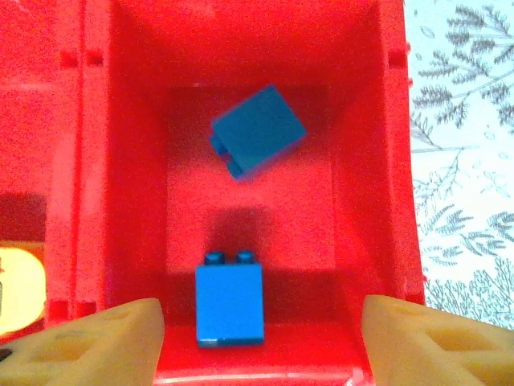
(1) Which side edge of the image is the red tray near (115, 86) close to, left or right?
Solution: Left
(2) Would the red tray near (115, 86) appear on the right or left if this photo were shown mirrored?
Solution: Right
